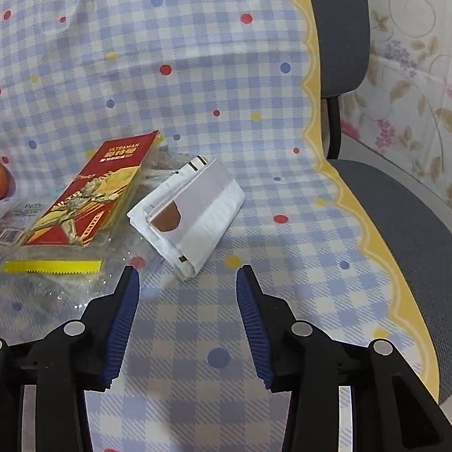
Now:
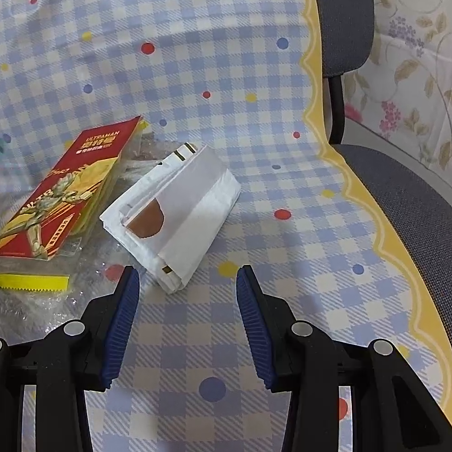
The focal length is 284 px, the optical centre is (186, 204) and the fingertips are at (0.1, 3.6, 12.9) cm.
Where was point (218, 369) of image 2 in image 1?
[224, 341]
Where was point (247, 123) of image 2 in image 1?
[252, 139]
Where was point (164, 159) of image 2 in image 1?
[180, 169]
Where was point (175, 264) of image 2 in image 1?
[190, 255]
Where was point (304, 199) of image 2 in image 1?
[300, 206]
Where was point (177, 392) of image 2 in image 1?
[189, 360]
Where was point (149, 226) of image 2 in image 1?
[168, 223]
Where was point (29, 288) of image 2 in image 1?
[63, 272]
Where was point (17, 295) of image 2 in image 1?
[52, 278]
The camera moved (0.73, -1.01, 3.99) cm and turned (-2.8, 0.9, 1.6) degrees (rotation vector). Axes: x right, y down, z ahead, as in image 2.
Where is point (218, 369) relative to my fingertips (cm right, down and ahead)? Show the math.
Match in image 1: (224, 341)
Lens distortion: too large to triangulate
Depth ≈ 14.4 cm
Right of the camera ≈ 1.9 cm
Down from the camera ≈ 9.6 cm
Offset = (right, down, depth) - fingertips = (1.9, 9.6, 14.4) - (0.1, 3.6, 12.9) = (1.8, 6.0, 1.5) cm
If I closed now, would that point be between the fingertips? no
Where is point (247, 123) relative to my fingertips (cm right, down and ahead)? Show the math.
Match in image 1: (252, 139)
Lens distortion: small
With the camera's turn undone = (252, 139) rotated by (2.8, -0.9, -1.6) degrees = (246, 123)
Disparity in x = 246 - 247 = -1 px, too small to triangulate
Depth ≈ 34.4 cm
Right of the camera ≈ 7.8 cm
Down from the camera ≈ -10.3 cm
Offset = (right, down, depth) - fingertips = (7.8, -10.3, 34.4) - (0.1, 3.6, 12.9) = (7.7, -13.9, 21.5) cm
If I closed now, would that point be between the fingertips? no
